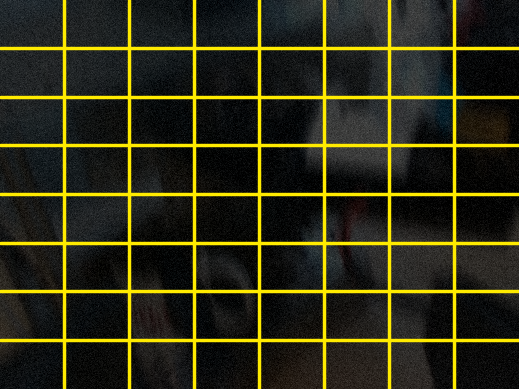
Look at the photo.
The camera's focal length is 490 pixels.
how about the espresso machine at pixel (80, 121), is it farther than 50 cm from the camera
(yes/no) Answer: No.
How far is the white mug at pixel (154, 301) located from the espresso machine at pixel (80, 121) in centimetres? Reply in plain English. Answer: ~18.6 cm
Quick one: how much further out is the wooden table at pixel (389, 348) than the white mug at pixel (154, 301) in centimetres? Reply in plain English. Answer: Roughly 10.5 cm farther from the camera.
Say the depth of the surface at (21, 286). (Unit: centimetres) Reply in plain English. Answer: Maybe 40.2 cm.
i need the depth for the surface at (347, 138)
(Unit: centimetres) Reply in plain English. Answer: Around 24.1 cm.
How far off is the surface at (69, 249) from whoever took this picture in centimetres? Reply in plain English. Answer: The camera is 28.5 cm from the surface at (69, 249).
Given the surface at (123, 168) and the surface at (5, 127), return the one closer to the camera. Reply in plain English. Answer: It's the surface at (5, 127).
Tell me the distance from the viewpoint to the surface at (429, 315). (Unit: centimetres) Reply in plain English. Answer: Depth: 11.9 cm.
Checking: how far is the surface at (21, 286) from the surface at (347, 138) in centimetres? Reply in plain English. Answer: Looks like 30.3 cm.
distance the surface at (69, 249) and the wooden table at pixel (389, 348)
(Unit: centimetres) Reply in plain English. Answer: Straight line: 34.6 cm.
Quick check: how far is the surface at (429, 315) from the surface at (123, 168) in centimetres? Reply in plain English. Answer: Somewhere around 21.4 cm.
